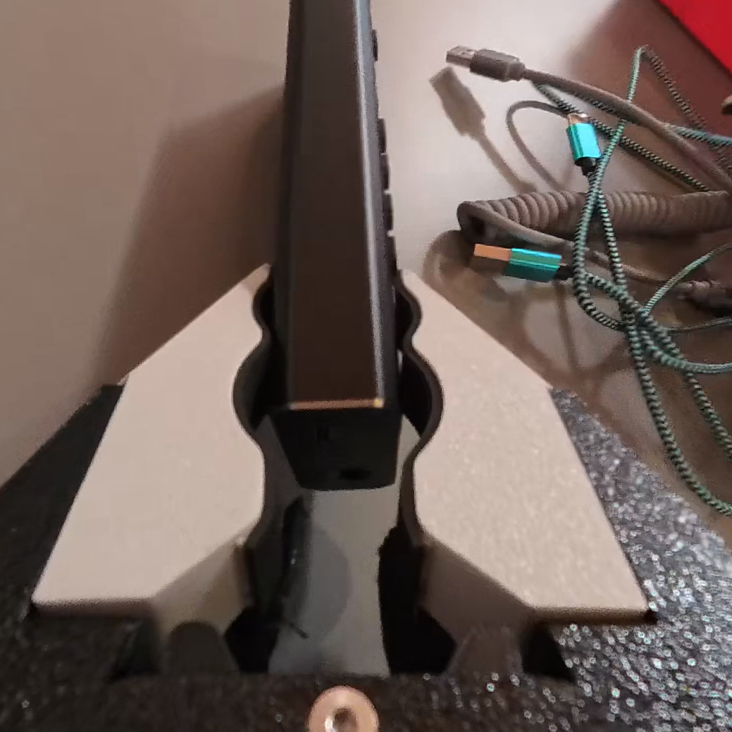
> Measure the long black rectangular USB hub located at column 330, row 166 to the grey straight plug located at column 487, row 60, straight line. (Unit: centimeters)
15.4
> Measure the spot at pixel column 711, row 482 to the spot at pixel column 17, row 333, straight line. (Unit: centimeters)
22.6
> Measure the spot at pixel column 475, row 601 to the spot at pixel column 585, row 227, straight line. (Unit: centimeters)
16.9
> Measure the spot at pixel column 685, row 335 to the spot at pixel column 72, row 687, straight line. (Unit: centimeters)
24.2
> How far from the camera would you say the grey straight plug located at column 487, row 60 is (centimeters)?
23.8
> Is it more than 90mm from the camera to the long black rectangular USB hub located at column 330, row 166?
Yes.
